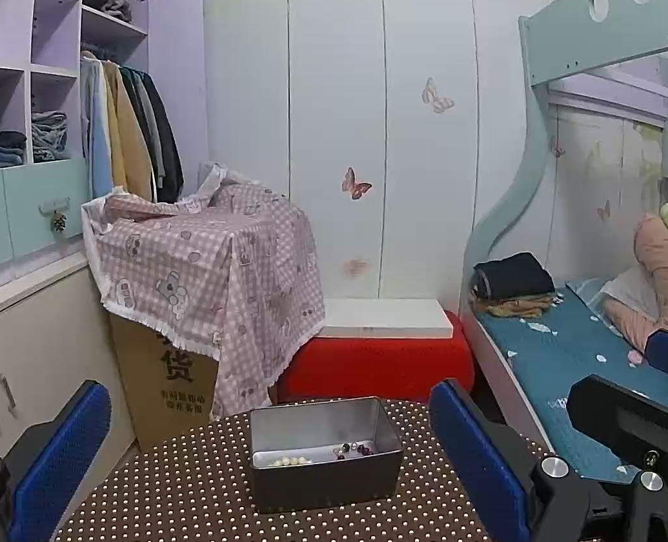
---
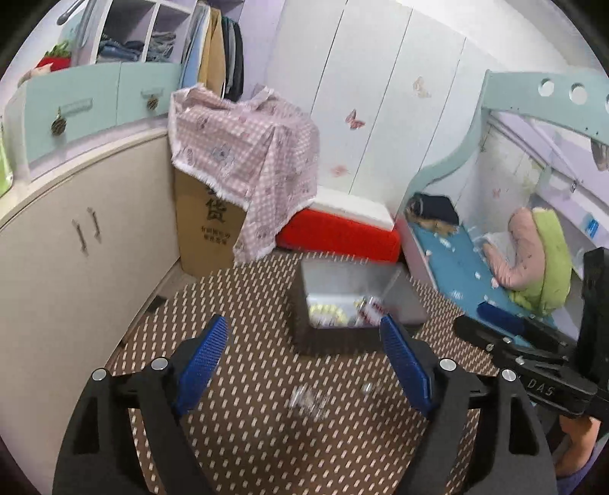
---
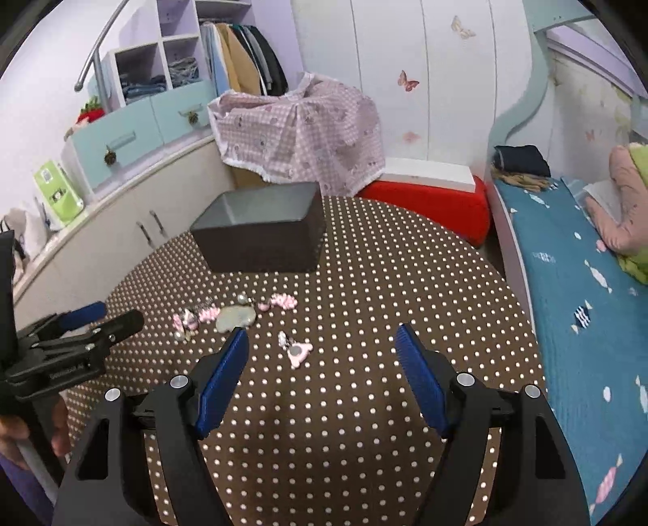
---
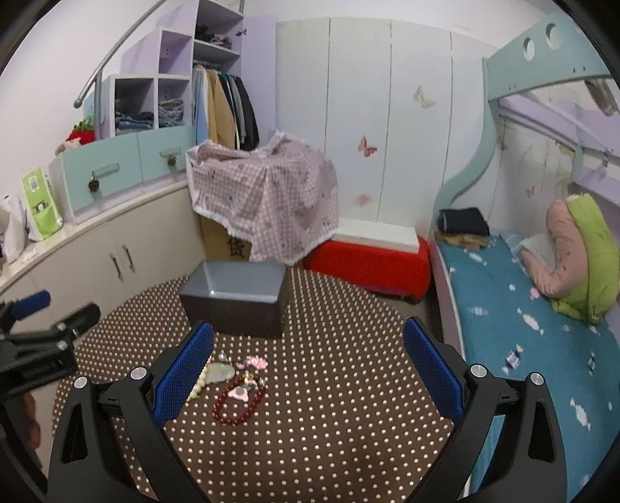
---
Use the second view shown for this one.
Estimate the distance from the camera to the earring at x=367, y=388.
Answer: 0.22 meters
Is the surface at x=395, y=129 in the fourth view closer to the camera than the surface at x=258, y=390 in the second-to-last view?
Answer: No
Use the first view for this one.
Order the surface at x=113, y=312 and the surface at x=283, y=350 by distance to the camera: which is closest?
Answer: The surface at x=113, y=312
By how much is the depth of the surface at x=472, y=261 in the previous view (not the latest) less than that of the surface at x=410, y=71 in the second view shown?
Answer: 0.77 meters
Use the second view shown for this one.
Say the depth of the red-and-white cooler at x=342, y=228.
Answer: 1.34 meters
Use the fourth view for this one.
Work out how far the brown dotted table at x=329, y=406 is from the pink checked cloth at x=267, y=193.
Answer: 0.81 meters
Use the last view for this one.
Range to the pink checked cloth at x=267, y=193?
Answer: 0.90 meters
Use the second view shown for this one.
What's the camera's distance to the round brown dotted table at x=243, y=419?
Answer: 0.17 meters
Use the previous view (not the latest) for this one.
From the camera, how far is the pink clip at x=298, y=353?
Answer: 0.20 meters
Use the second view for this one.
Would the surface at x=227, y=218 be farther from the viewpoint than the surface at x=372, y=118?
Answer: No
